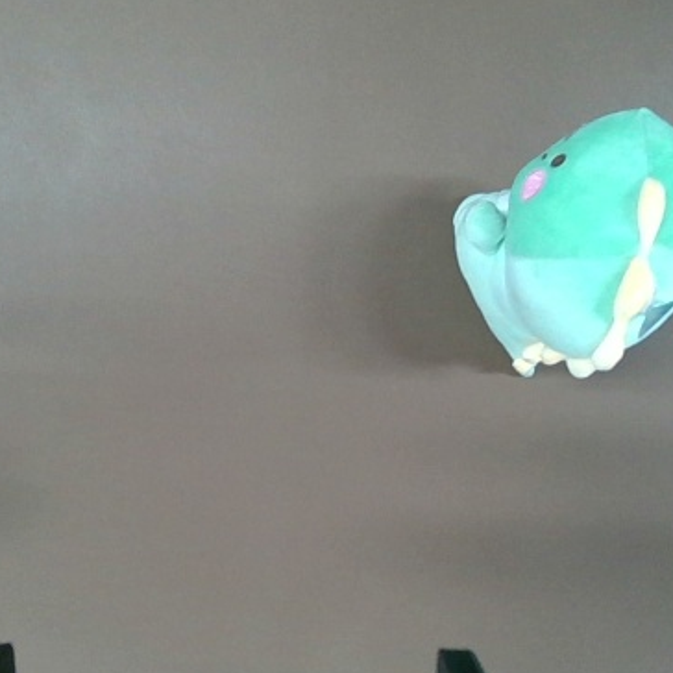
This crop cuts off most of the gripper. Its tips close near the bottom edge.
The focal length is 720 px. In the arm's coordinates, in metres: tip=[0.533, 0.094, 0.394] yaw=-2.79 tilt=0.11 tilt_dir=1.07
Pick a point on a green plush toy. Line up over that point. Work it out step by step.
Green plush toy: at (581, 256)
Where the gripper would land: (301, 389)
Error right in the picture ≈ 0.146 m
Error up in the picture ≈ 0.096 m
Picture right, in the arm's axes = (cos(yaw), sin(yaw)) = (cos(-2.79), sin(-2.79)) = (-0.939, -0.344)
Picture up, in the arm's axes = (-sin(yaw), cos(yaw)) = (0.344, -0.939)
Move = error right · picture right + error up · picture up = 0.146 · (-0.939, -0.344) + 0.096 · (0.344, -0.939) = (-0.104, -0.140) m
New position = tip + move = (0.533, 0.094) + (-0.104, -0.140) = (0.429, -0.046) m
Distance to move = √((-0.104)² + (-0.140)²) = 0.174 m
Already lined up (within 0.02 m)? 0.174 ≥ 0.02, so no
